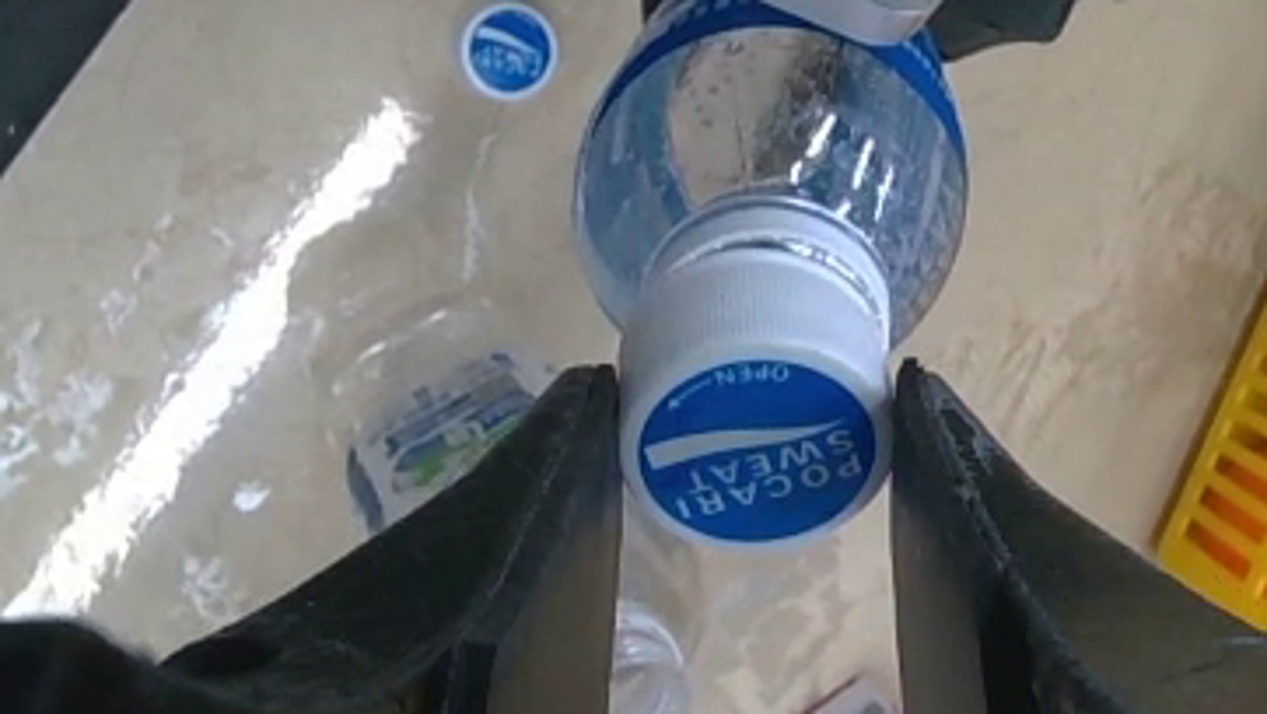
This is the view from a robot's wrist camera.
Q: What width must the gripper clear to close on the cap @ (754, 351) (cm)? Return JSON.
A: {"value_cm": 2.7}
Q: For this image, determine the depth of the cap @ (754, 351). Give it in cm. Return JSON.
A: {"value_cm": 13.7}
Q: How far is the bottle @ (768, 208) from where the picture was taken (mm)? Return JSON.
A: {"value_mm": 159}
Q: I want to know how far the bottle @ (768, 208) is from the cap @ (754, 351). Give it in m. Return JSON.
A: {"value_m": 0.026}
